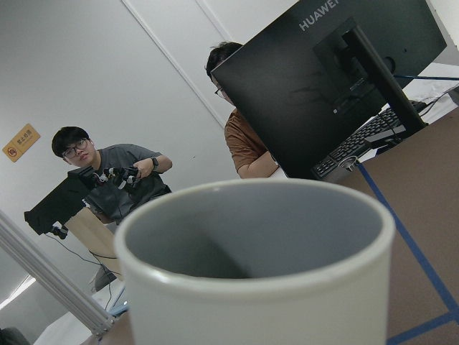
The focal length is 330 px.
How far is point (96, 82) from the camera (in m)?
2.64
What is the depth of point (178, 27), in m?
2.44
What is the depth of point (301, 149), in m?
0.77
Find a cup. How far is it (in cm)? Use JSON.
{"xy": [260, 261], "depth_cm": 14.5}
